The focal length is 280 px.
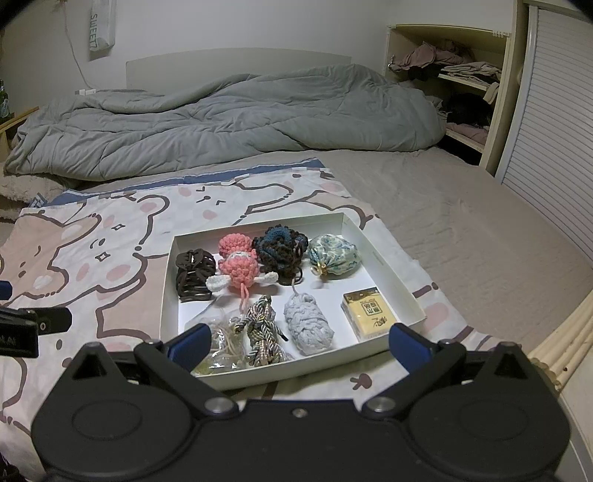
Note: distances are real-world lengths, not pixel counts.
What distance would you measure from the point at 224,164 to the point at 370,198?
0.478m

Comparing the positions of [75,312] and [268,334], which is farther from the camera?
[75,312]

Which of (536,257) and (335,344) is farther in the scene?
(536,257)

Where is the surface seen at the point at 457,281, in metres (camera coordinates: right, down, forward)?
(0.298, 0.045, 0.470)

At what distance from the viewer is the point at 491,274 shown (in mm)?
483

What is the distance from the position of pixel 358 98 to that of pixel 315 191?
2.299 ft

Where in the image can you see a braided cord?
(263, 330)

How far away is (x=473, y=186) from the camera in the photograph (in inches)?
31.68

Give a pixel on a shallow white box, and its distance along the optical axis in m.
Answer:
(384,268), 0.406 m

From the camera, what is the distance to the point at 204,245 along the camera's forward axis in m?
0.464

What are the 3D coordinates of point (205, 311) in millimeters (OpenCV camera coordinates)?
(-139, 77, 378)

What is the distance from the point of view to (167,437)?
0.041 m

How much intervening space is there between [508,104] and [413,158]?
482 mm

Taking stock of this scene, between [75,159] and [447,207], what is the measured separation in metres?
1.155

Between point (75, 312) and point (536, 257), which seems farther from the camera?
point (536, 257)

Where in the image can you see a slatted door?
[549,148]

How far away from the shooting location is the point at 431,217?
25.38 inches

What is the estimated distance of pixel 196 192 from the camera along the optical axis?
2.142ft

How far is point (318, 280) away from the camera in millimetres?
436

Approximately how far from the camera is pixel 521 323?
37.5 cm

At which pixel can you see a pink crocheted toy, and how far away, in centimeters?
[239, 269], 38.4 centimeters

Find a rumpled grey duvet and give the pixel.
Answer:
(222, 122)

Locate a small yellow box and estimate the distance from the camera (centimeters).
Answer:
(371,315), 34.7 centimeters
